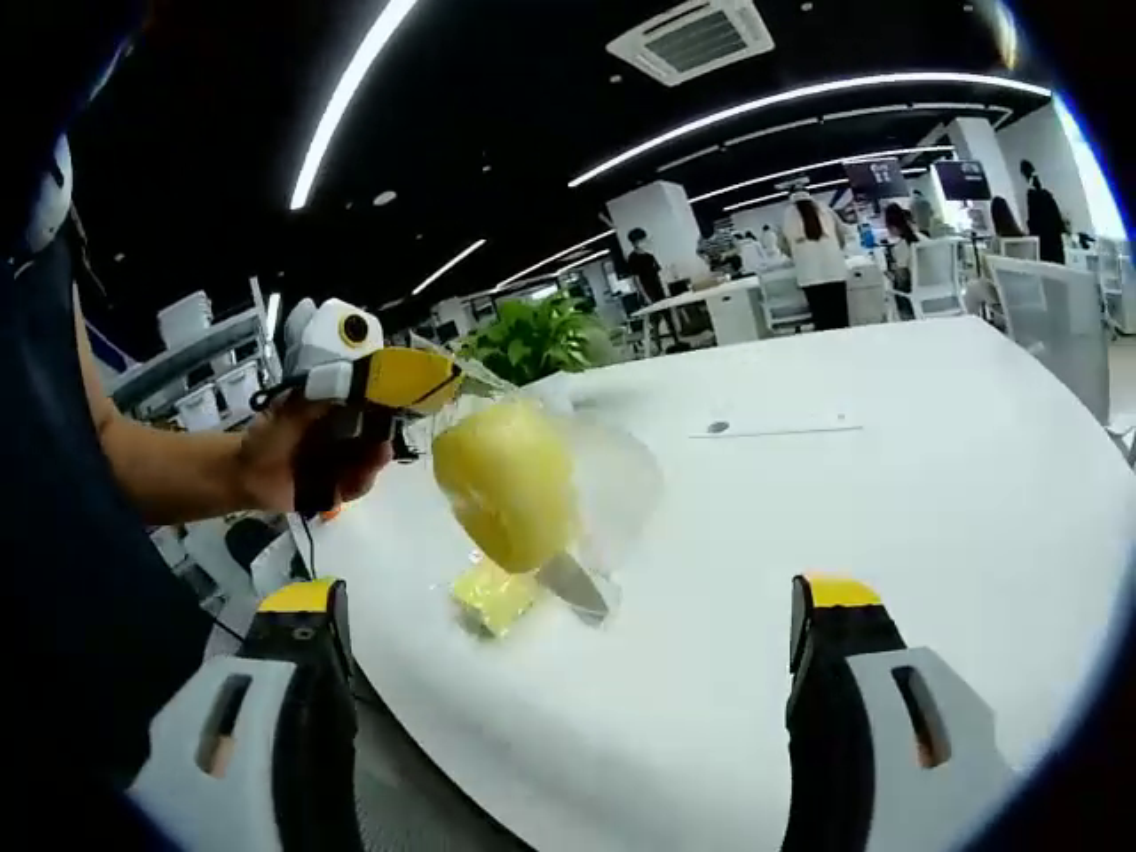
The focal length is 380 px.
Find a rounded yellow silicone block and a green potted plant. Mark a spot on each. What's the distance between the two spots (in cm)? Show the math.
Rounded yellow silicone block: pixel (503, 462), depth: about 14.1 cm
Green potted plant: pixel (535, 341), depth: about 82.5 cm
Offset in the image plane: about 19.8 cm
Depth offset = 82.5 - 14.1 = 68.4 cm
Straight-line distance = sqrt(offset in the image plane^2 + depth offset^2) = sqrt(19.8^2 + 68.4^2) = 71.2 cm
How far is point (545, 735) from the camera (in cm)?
20.3
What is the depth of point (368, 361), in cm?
17.3
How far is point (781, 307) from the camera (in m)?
2.675
